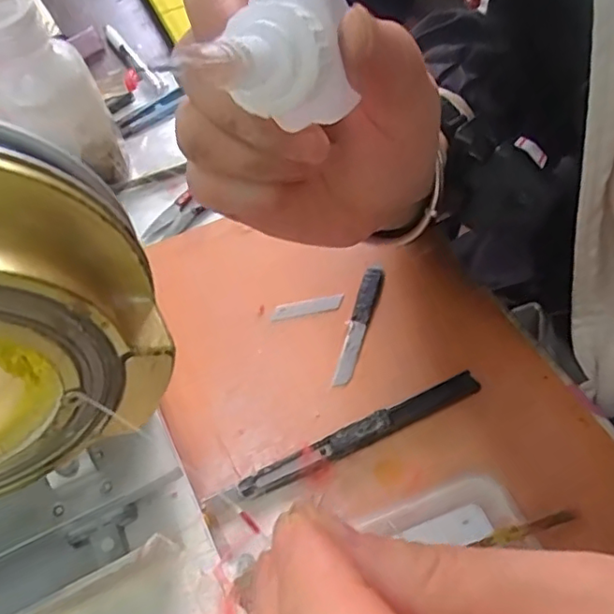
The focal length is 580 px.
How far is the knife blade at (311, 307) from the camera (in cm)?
33.5
